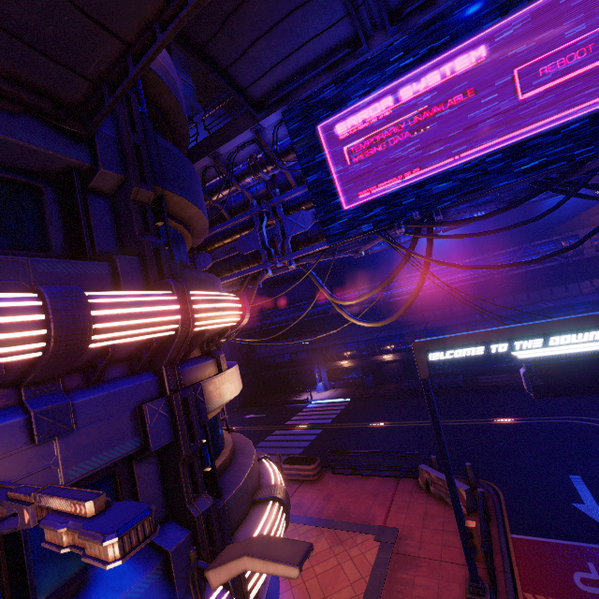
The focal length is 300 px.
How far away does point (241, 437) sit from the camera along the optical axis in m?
9.11

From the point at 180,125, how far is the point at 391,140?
19.8ft

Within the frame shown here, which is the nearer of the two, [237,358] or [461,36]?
[461,36]

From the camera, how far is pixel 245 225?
1230 cm

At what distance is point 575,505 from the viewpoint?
1083 cm

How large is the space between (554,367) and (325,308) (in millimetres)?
26745

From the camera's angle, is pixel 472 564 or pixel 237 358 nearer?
pixel 472 564

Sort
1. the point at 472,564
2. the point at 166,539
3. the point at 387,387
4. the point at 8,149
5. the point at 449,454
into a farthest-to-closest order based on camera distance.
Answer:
1. the point at 387,387
2. the point at 449,454
3. the point at 472,564
4. the point at 166,539
5. the point at 8,149

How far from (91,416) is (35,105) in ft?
14.8

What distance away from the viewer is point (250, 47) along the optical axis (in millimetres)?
7805

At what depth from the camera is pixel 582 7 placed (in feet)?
20.4

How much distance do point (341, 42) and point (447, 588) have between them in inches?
616

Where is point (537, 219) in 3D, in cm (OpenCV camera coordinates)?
(625, -210, 786)

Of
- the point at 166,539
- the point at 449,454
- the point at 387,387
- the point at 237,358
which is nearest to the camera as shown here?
the point at 166,539

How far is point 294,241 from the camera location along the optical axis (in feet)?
37.2

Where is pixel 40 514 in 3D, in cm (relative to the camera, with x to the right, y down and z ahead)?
(-164, 136, 190)

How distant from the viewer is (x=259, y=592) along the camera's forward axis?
6387 millimetres

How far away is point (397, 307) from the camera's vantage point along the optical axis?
1267 inches

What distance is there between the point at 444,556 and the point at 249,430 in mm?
20324

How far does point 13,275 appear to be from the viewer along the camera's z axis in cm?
382

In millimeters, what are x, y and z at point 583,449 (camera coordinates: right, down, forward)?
(13189, 6975, 13906)

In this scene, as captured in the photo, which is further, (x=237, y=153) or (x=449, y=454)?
(x=449, y=454)

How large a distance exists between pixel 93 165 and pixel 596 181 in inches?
1687
